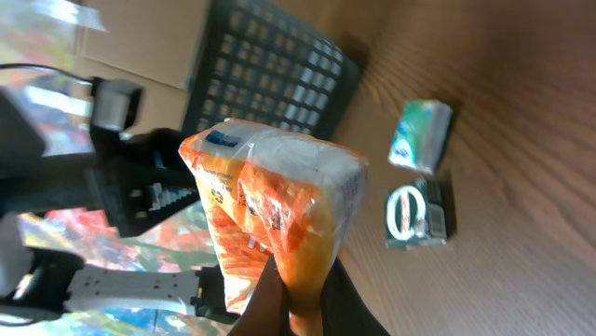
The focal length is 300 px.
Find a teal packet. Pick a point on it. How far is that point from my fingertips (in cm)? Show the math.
Where the fingertips would meet: pixel (294, 277), depth ≈ 9.5 cm
Teal packet: pixel (421, 132), depth ≈ 31.8 cm
Ahead = object depth − fingertip depth = 31.8 − 9.5 = 22.3 cm
Right of the fingertips ≈ 13.3 cm
Down from the fingertips ≈ -7.1 cm
Distance = √(ahead² + right² + down²) = √(22.3² + 13.3² + (-7.1)²) = 26.9 cm
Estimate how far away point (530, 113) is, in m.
0.248
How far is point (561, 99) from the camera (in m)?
0.230
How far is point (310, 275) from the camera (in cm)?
7.2
